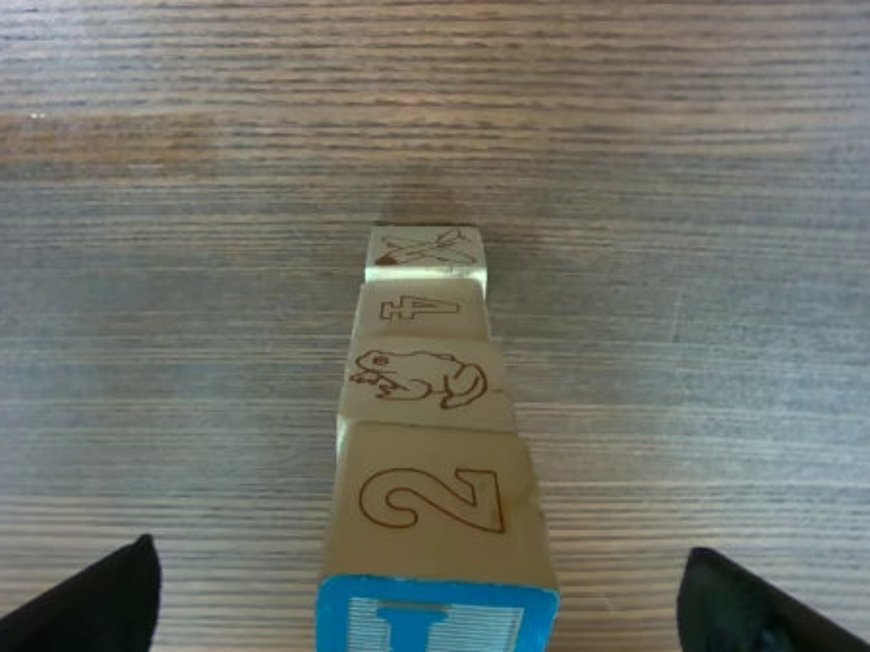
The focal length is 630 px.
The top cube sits 89 mm from the gripper's fingertips.
